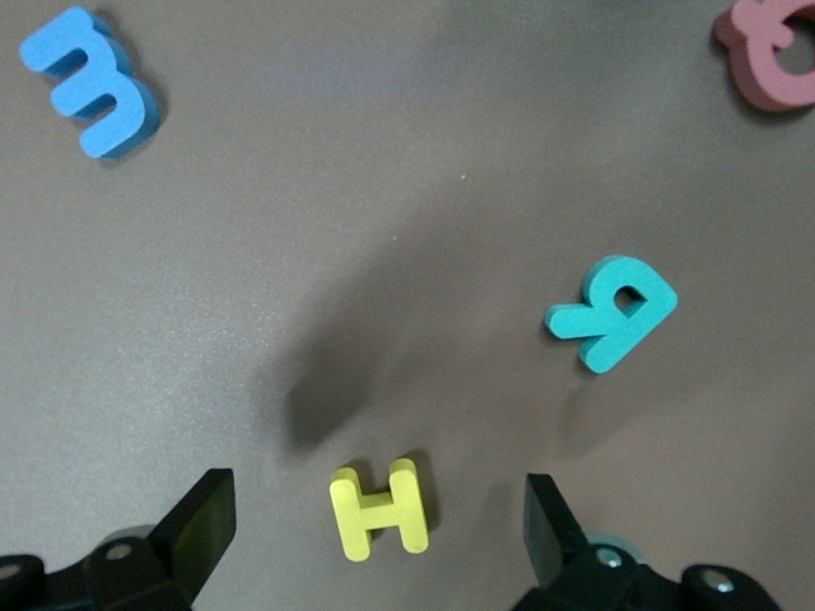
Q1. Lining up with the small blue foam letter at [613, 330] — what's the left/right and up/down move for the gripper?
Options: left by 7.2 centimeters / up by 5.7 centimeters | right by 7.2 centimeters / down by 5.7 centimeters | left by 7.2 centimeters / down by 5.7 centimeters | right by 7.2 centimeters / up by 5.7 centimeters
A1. right by 7.2 centimeters / up by 5.7 centimeters

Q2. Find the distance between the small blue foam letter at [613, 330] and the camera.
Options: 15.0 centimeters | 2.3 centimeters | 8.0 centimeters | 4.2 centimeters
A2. 15.0 centimeters

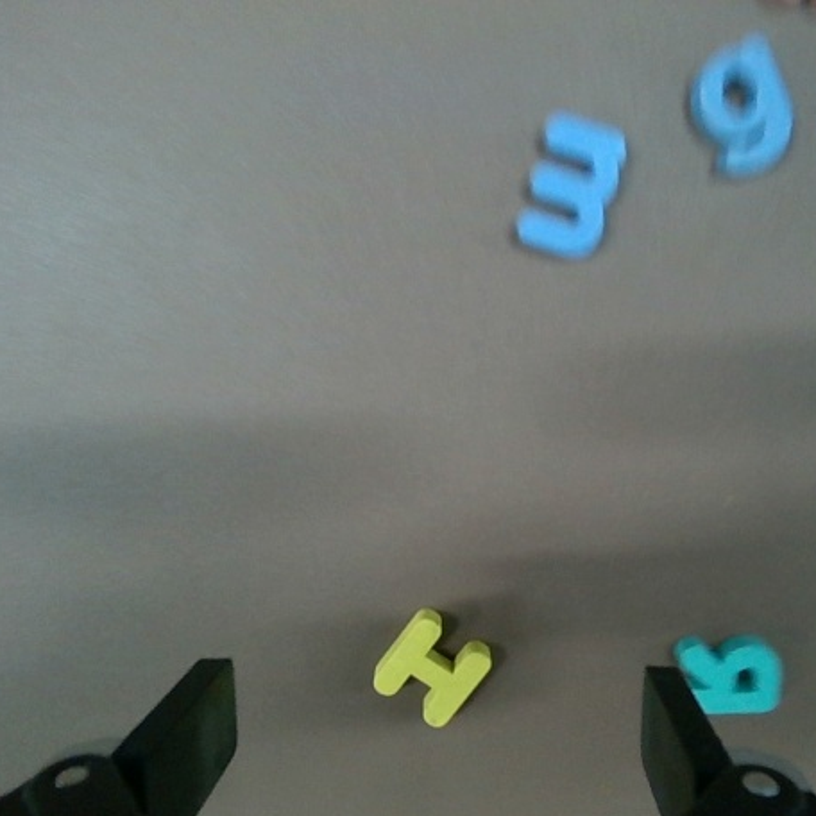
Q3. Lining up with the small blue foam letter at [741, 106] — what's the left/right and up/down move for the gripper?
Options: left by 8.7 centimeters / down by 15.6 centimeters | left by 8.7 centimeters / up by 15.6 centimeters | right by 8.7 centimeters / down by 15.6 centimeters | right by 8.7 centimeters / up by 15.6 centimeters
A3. right by 8.7 centimeters / up by 15.6 centimeters

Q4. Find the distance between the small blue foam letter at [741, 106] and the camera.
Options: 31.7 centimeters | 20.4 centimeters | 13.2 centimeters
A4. 20.4 centimeters

